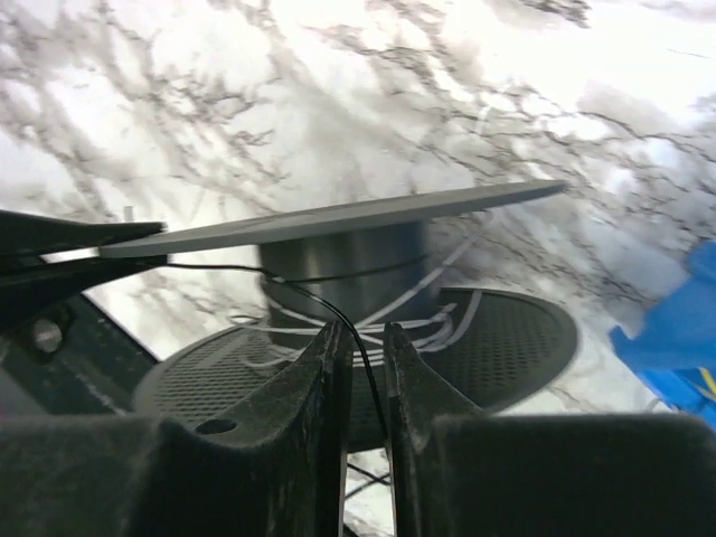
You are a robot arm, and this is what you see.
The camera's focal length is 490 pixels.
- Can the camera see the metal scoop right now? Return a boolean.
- False
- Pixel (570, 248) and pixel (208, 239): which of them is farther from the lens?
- Pixel (570, 248)
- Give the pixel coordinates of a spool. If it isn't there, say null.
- (355, 260)
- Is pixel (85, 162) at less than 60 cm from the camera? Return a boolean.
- True
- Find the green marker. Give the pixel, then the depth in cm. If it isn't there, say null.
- null
